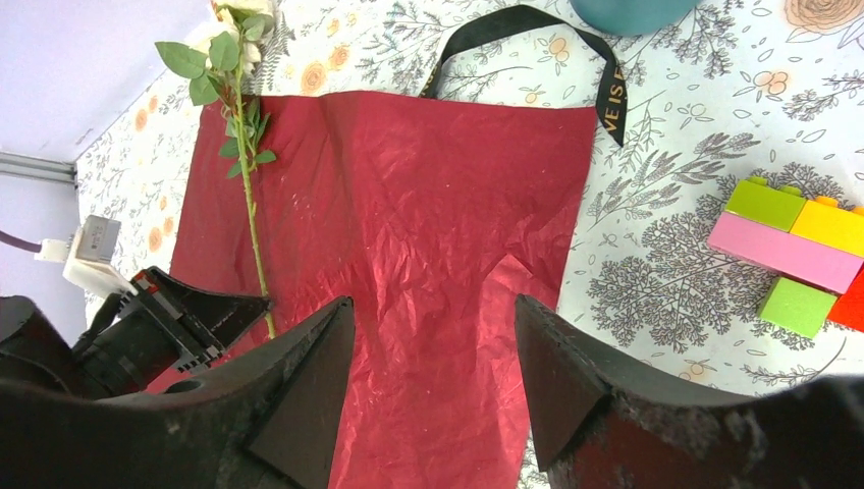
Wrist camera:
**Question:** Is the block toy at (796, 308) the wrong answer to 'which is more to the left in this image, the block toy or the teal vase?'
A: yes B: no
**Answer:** A

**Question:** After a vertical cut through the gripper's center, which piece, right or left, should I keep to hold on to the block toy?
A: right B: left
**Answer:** A

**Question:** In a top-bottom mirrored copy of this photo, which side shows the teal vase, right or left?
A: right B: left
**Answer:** A

